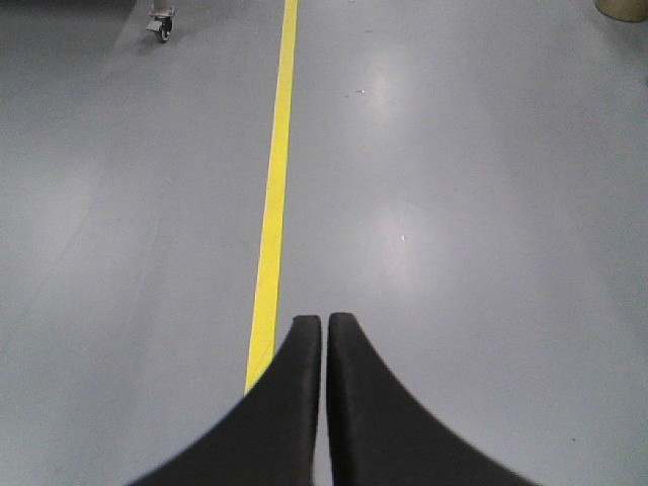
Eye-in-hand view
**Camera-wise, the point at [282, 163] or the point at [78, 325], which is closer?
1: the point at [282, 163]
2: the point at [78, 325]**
2

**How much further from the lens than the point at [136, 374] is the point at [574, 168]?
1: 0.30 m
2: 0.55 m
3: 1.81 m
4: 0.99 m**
2

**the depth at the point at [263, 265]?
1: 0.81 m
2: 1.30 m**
2

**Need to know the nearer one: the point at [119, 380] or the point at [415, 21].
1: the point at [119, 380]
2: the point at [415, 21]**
1

